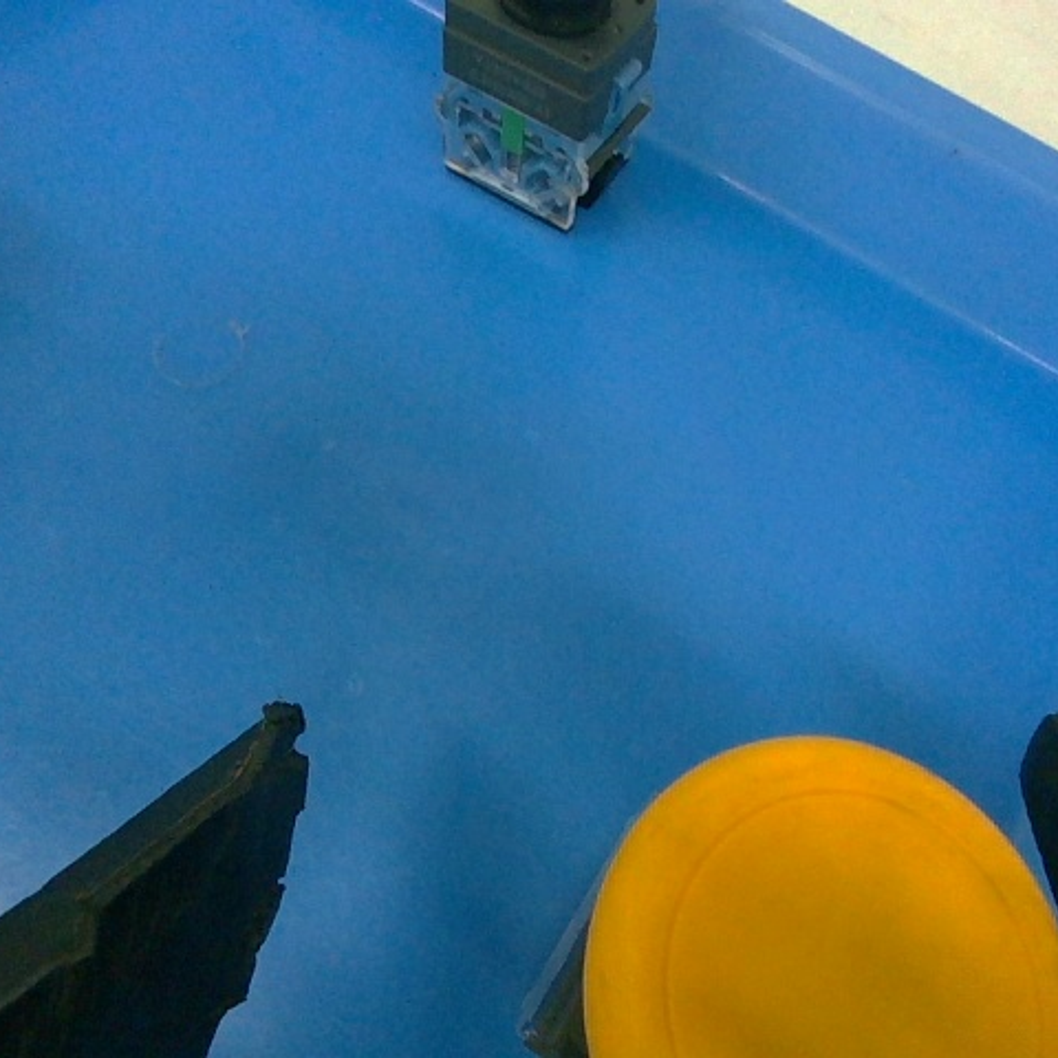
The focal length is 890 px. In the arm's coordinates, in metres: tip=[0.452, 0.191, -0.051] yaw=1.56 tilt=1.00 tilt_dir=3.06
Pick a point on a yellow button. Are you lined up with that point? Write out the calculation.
Yellow button: pixel (834, 904)
Where the gripper would land if lowered vertically: (606, 814)
Gap right in the picture ≈ 0.007 m
Gap up in the picture ≈ -0.019 m
Picture right, in the arm's axes = (cos(yaw), sin(yaw)) = (cos(1.56), sin(1.56)) = (0.011, 1.000)
Picture up, in the arm's axes = (-sin(yaw), cos(yaw)) = (-1.000, 0.011)
Move = gap right × picture right + gap up × picture up = 0.007 × (0.011, 1.000) + (-0.019) × (-1.000, 0.011) = (0.019, 0.007) m
New position = tip + move = (0.452, 0.191) + (0.019, 0.007) = (0.471, 0.198) m
Length of the move = √(0.019² + 0.007²) = 0.02025 m
Lined up (within 0.02 m)? 0.02025 ≥ 0.02, so no
